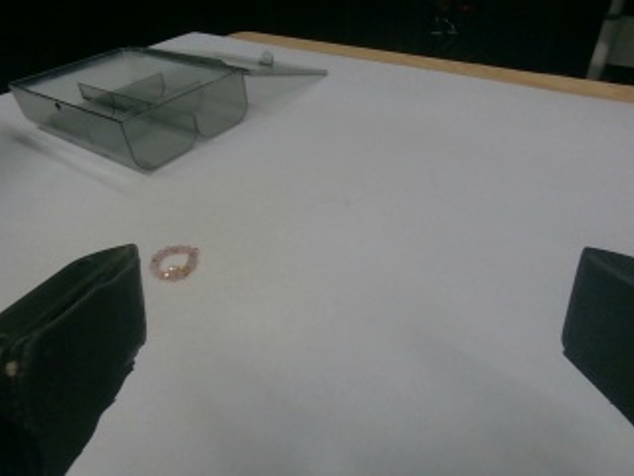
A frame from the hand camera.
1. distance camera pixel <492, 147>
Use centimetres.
Roughly 31.9 cm.
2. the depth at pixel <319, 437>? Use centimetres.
Estimated at 16.1 cm.
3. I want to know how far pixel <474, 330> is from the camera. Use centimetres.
It's 19.4 cm away.
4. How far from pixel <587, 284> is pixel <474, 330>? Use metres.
Roughly 0.116 m.
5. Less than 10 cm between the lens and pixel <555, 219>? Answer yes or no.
no
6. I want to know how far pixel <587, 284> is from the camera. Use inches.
It's roughly 3.3 in from the lens.
